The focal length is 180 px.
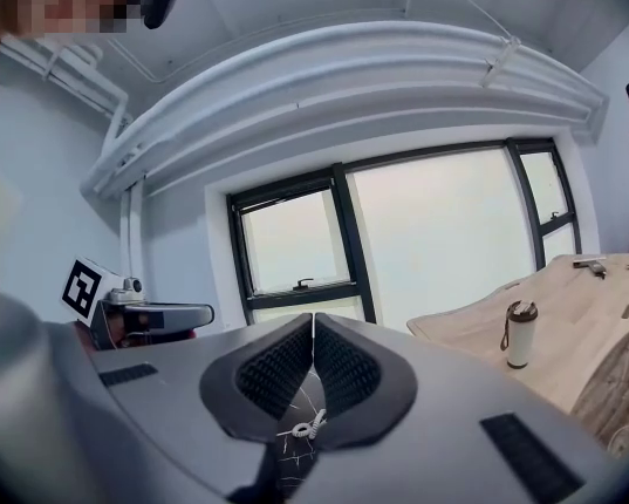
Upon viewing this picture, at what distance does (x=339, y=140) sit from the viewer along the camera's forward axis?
0.93m

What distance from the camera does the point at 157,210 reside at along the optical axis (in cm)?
121.6

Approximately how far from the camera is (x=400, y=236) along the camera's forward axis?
1.21 metres

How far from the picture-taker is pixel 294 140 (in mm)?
976

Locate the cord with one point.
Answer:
(303, 426)

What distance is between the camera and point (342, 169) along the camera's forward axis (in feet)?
3.83

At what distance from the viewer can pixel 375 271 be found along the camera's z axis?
124.9 cm

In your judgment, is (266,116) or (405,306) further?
(405,306)

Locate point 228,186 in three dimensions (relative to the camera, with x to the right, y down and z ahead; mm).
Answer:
(-648, -478, 1202)

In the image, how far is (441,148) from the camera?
1061mm

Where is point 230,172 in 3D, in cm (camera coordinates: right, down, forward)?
(-57.5, -52.4, 105.8)

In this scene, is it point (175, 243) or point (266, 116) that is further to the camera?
point (175, 243)

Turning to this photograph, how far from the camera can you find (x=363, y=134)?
2.950 ft

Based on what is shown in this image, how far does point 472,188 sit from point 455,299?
0.89 metres

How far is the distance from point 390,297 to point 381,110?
4.174 feet

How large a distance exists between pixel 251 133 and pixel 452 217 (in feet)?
5.15

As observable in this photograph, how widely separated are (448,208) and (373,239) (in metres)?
0.64

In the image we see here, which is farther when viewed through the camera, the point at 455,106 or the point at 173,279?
the point at 173,279
